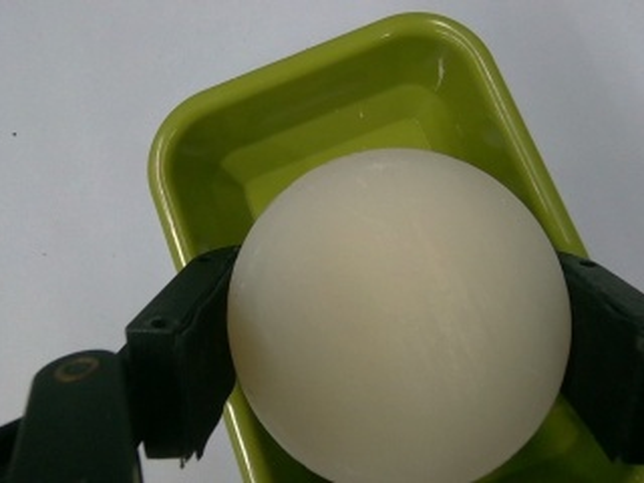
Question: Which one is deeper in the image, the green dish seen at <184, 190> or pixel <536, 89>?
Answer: It's pixel <536, 89>.

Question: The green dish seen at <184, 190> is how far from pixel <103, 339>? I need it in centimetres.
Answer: About 6.4 cm, straight-line.

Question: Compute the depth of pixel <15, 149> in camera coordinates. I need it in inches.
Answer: 6.3 in, roughly.

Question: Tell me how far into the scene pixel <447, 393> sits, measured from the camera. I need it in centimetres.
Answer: The depth is 6.3 cm.

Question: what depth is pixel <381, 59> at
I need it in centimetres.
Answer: 11.4 cm from the camera.

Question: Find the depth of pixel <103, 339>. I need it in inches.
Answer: That's 5.7 in.

